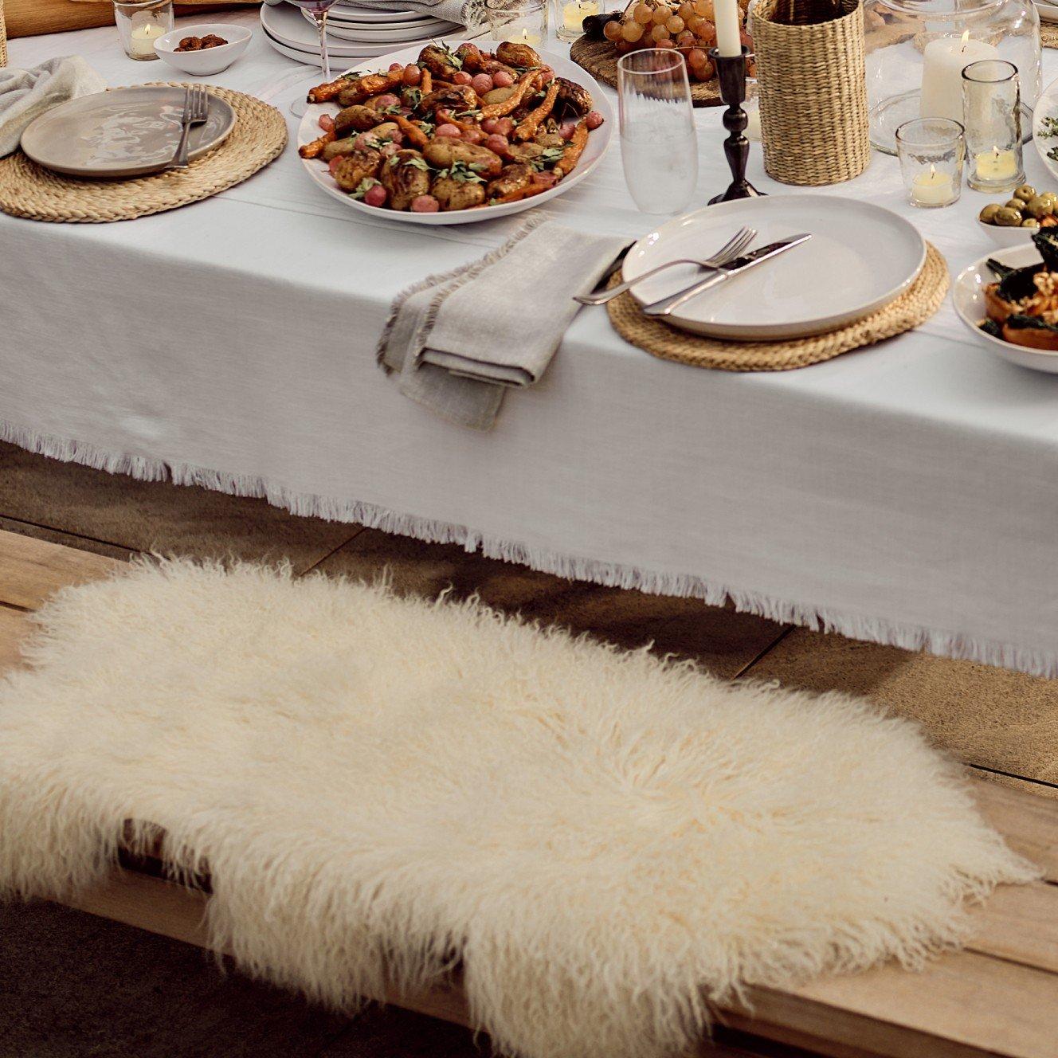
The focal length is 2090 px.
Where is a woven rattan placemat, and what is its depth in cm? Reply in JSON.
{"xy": [793, 348], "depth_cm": 216.9}
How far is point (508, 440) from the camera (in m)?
2.361
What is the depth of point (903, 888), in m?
1.953
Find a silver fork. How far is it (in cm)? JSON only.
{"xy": [705, 264], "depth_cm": 225.0}
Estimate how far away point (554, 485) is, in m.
2.371
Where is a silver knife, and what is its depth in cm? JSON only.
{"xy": [724, 274], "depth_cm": 223.1}
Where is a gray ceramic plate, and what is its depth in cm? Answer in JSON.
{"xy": [122, 132], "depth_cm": 269.5}
